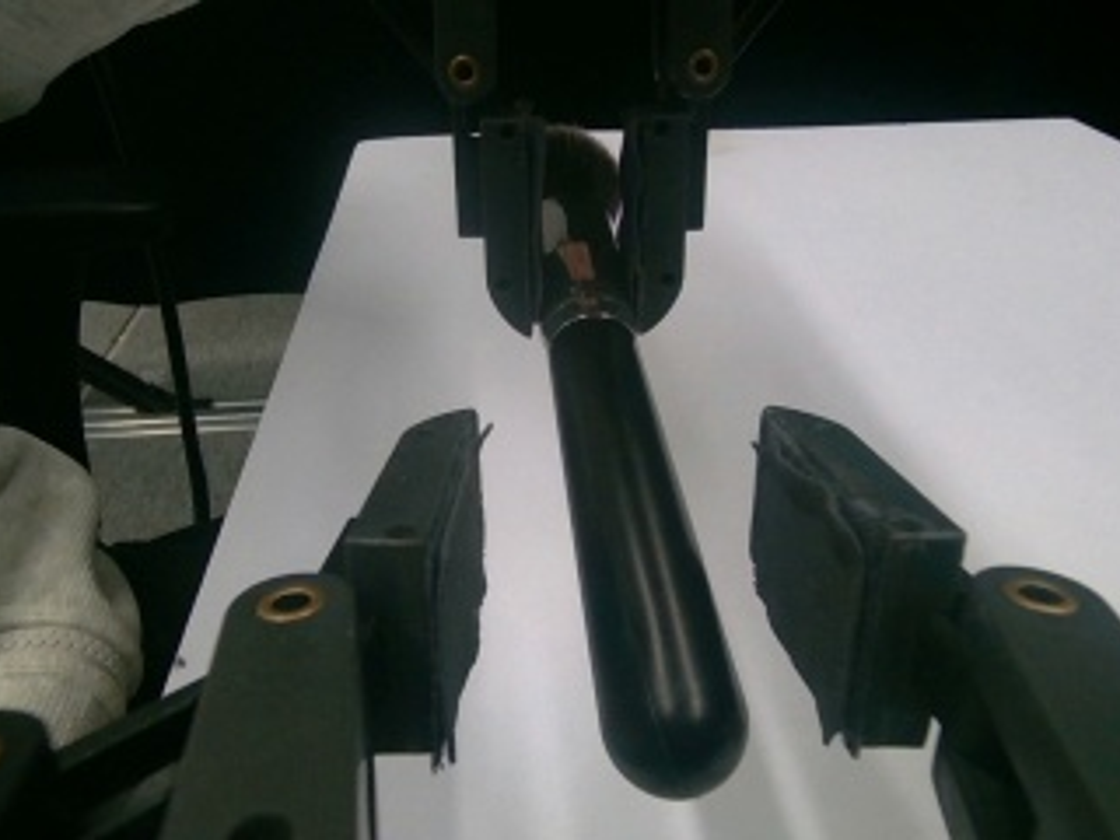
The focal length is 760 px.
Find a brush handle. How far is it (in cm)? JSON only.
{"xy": [673, 708], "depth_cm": 7.1}
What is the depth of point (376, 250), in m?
0.363
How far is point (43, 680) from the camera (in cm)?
20.1
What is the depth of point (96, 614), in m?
0.227
